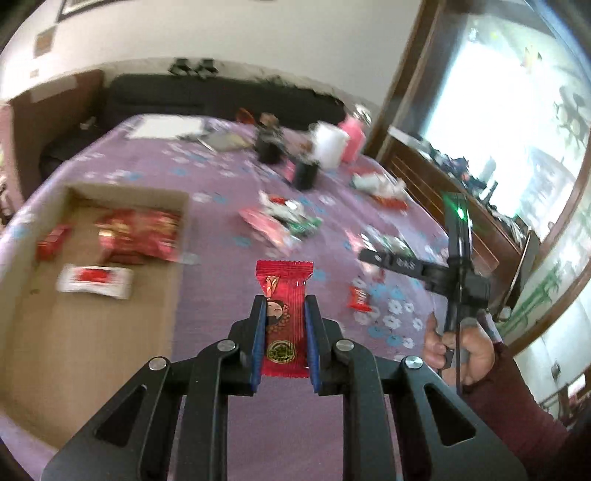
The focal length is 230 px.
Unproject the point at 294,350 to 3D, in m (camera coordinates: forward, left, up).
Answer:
(0.100, -0.005, -0.051)

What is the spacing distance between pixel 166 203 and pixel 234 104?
134.2cm

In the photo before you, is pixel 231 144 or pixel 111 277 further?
pixel 231 144

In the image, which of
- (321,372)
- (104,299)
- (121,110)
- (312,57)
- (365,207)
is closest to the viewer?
(321,372)

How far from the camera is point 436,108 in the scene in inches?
46.65

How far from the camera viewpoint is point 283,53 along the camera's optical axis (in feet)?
4.14

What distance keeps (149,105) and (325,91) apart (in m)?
1.32

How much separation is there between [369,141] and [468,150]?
0.83m

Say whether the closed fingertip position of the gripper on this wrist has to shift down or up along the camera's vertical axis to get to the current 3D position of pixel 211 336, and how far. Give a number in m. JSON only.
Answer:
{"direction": "down", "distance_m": 0.049}

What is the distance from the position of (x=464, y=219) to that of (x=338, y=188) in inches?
12.06

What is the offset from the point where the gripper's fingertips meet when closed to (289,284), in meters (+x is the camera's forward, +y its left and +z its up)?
(-0.004, -0.003, 0.011)

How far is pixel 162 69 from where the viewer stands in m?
1.11

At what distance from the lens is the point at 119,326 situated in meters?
0.15

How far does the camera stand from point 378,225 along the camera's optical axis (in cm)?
42.1

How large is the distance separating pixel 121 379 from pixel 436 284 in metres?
0.30

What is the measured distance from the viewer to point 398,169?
1.29m

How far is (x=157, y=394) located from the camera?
0.165 ft

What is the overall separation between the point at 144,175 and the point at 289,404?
389 millimetres

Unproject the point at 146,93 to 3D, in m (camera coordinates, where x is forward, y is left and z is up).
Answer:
(1.058, 0.910, 0.985)

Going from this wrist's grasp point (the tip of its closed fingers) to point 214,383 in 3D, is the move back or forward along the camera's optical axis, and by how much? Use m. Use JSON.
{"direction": "back", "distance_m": 0.072}

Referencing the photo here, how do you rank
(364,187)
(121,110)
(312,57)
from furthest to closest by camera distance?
1. (312,57)
2. (121,110)
3. (364,187)

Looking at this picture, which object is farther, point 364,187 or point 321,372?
point 364,187

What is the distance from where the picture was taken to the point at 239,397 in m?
0.15

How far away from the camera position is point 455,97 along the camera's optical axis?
3.348 feet

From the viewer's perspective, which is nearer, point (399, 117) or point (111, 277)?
point (111, 277)

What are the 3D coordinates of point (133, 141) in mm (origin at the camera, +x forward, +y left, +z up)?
(416, 359, 242)

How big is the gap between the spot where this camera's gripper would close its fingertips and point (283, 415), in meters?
0.11
